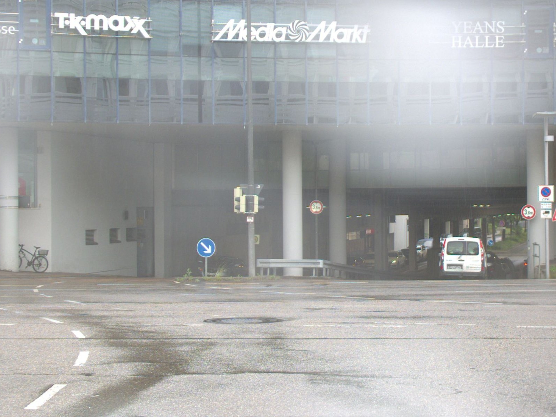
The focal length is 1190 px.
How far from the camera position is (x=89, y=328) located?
17.2 metres

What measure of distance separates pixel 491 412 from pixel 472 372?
102 inches

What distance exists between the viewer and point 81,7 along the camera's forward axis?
4529 cm

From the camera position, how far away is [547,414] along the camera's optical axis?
889 centimetres

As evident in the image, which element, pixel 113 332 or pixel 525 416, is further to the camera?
pixel 113 332

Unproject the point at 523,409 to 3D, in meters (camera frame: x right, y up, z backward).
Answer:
(1.90, -1.55, -9.21)

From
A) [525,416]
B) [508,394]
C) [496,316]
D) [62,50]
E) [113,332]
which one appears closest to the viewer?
[525,416]

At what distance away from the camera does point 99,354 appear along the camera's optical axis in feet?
44.6

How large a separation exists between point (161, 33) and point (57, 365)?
108 feet

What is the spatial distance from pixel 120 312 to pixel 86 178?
100ft

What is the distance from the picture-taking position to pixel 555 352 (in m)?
13.4

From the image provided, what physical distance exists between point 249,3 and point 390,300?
24.6 meters

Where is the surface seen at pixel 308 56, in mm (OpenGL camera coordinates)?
(1149, 5768, -45445)

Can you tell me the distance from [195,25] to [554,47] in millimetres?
13804

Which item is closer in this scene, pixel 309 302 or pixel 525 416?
pixel 525 416

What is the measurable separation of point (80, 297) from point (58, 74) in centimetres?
1994

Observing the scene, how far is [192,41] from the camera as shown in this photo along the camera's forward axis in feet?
146

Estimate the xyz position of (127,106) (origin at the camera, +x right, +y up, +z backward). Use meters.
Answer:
(-5.54, 3.73, -43.84)

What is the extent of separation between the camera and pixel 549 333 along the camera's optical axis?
15715mm

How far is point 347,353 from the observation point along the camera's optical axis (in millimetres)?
13470

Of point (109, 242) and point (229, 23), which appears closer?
point (229, 23)

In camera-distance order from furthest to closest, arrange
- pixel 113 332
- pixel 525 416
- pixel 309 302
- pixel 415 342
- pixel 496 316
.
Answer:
pixel 309 302 > pixel 496 316 > pixel 113 332 > pixel 415 342 > pixel 525 416

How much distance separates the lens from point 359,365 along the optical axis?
40.7 ft
